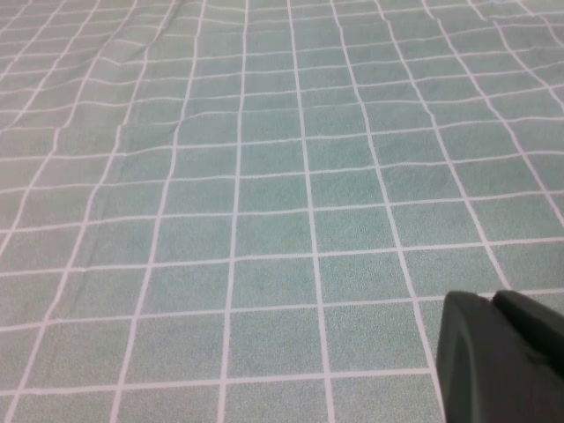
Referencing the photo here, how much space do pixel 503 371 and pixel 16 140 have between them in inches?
17.43

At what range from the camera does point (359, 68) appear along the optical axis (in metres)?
0.481

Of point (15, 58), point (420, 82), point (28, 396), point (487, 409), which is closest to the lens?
point (487, 409)

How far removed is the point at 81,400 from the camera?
0.250 meters

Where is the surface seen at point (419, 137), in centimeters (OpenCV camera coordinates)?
(10.2, -5.9, 38.9)

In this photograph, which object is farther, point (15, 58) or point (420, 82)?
point (15, 58)

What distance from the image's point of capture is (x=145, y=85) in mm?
490

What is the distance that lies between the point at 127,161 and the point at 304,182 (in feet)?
0.449

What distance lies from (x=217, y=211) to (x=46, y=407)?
0.150 meters

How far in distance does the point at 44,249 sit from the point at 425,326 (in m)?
0.230

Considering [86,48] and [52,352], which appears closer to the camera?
[52,352]

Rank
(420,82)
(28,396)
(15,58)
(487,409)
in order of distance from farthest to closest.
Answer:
1. (15,58)
2. (420,82)
3. (28,396)
4. (487,409)

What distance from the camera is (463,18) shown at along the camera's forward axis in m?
0.545

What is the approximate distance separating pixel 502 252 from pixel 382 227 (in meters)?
0.067

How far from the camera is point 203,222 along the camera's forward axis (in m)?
0.339

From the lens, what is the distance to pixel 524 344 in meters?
0.085

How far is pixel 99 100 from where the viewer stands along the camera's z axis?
47.4 cm

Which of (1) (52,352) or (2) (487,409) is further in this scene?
(1) (52,352)

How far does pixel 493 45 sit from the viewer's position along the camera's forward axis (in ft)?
1.614

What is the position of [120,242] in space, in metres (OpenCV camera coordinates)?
(-0.098, 0.015, 0.331)

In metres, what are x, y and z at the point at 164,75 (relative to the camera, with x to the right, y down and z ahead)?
(-0.107, -0.135, 0.503)

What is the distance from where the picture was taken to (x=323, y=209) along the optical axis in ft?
1.108

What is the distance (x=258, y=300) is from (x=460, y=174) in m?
0.163
